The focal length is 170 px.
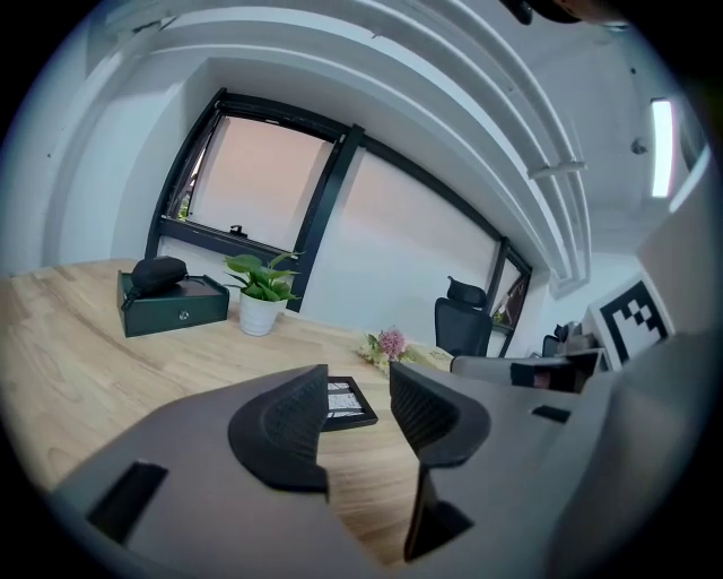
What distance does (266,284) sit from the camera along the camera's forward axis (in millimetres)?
361

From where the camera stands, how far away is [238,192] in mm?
800

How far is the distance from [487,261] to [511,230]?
1.254ft

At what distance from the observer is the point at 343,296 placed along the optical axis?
101.6 centimetres

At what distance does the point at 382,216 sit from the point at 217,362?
1.053 m

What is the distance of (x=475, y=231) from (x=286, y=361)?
5.554 feet

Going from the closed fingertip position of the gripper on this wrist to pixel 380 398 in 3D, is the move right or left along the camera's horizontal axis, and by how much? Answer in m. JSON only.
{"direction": "right", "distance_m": 0.033}

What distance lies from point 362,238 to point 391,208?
0.941ft

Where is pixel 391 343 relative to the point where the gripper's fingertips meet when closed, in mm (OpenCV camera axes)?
(72, 93, 302)

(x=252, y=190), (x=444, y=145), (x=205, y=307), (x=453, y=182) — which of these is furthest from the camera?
(x=453, y=182)

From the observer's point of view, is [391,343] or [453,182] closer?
[391,343]

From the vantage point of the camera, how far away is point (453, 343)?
870 millimetres

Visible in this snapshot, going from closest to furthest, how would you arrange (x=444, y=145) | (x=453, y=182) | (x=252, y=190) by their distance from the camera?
1. (x=444, y=145)
2. (x=252, y=190)
3. (x=453, y=182)

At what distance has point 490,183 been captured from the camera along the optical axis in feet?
2.828

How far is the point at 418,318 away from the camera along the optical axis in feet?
4.067

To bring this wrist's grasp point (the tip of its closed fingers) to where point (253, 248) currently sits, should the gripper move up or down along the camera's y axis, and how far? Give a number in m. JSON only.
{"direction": "up", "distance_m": 0.246}

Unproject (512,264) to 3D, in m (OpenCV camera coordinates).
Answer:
(1.882, -0.262, 1.678)

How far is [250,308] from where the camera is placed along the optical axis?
0.342 m

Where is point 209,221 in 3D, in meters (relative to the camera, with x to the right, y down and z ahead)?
(-0.895, -0.384, 0.786)

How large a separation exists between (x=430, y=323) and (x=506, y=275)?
1.351 metres

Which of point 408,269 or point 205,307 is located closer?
point 205,307

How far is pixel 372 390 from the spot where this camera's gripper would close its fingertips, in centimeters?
26.8

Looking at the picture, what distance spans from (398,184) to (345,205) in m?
0.406

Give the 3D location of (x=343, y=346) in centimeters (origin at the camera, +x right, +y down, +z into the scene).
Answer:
(-4.6, 18.2, 48.6)

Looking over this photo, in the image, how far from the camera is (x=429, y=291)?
124.4 cm

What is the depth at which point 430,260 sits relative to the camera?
1207 mm

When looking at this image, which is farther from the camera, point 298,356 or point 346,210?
point 346,210
